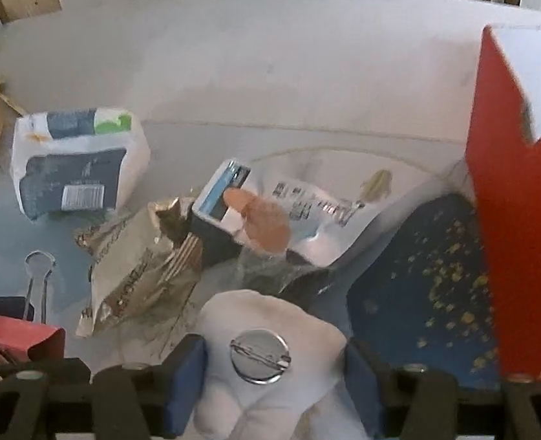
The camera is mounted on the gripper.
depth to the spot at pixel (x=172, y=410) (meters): 0.093
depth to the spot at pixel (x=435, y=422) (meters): 0.071
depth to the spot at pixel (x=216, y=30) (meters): 0.546
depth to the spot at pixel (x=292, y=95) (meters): 0.427
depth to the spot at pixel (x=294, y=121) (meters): 0.402
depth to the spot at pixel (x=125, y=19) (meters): 0.630
